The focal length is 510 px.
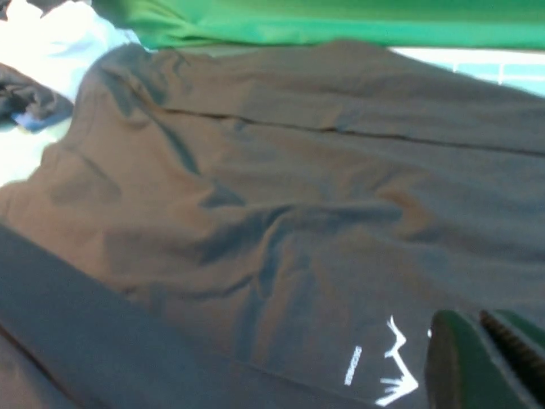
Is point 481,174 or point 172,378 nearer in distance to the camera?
point 172,378

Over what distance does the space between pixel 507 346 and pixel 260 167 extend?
442 mm

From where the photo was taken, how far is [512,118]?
0.507 meters

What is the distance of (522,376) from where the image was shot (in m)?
0.085

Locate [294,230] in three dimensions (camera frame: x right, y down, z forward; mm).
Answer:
(20, 24, 461)

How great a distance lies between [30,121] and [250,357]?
18.13 inches

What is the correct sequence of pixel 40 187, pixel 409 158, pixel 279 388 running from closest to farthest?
pixel 279 388 < pixel 409 158 < pixel 40 187

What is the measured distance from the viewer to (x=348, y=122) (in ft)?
1.809

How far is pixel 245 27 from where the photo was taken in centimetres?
70.1

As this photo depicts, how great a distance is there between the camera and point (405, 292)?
1.305 ft

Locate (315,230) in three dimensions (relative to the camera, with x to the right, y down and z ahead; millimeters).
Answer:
(38, 23, 456)

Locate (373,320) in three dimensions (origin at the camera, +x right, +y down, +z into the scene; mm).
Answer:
(76, 88, 387)

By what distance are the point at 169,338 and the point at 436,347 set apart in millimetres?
340

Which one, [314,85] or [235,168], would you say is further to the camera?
[314,85]

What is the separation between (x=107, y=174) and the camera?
0.571 meters

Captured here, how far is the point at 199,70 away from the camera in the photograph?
26.71 inches

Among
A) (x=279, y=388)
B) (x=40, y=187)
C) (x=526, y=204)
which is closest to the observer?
(x=279, y=388)

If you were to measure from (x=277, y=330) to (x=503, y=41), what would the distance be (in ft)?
1.384

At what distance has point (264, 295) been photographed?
0.421m

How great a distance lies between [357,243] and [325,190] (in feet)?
0.236

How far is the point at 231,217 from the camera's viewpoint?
0.479m

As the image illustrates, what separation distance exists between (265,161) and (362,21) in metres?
0.242

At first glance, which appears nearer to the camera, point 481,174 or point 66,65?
point 481,174
